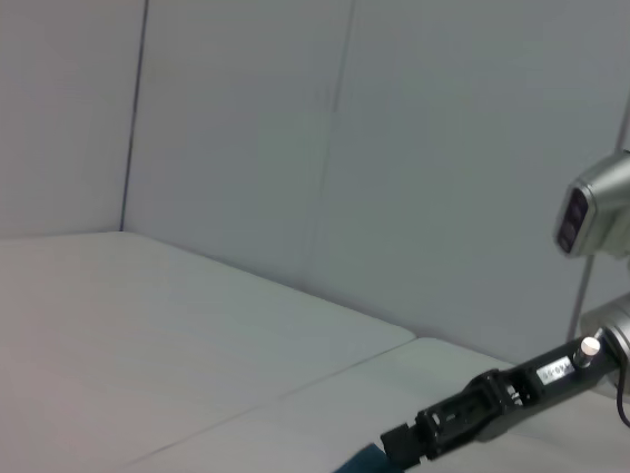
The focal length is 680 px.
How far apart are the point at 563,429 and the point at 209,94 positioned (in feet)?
2.318

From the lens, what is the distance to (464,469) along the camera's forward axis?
1.833 ft

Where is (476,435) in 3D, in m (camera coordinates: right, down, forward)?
(0.112, 0.138, 0.468)

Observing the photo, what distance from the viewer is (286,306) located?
3.017 feet

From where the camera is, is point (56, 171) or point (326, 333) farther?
point (56, 171)

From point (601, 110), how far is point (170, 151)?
0.671 m

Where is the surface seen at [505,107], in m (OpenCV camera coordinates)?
(0.226, -0.153, 0.806)

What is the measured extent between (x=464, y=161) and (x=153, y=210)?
1.847ft

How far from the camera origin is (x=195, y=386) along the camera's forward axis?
628 mm

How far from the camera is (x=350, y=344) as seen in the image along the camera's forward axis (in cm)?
81.2

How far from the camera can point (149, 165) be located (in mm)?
1156

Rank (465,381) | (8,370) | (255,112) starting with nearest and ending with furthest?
(8,370) → (465,381) → (255,112)

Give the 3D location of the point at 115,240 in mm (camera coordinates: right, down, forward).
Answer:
(-324, 7, 1110)

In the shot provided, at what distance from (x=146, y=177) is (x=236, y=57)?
0.272m

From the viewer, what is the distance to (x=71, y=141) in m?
1.070

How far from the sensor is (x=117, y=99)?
112.0cm

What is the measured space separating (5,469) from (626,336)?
43.1cm

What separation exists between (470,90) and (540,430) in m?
0.405

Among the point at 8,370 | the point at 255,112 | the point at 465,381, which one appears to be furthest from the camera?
the point at 255,112

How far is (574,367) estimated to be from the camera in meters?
0.474

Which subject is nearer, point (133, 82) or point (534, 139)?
point (534, 139)

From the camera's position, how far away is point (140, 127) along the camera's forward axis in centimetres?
115.6

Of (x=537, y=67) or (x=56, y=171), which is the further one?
(x=56, y=171)
